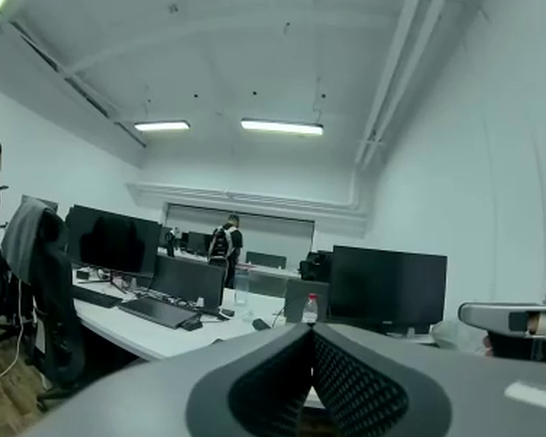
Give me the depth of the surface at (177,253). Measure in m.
That's 4.34 meters.
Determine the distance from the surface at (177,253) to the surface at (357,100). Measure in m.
About 4.27 meters.
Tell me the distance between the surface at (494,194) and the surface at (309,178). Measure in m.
My estimate is 3.45 meters.
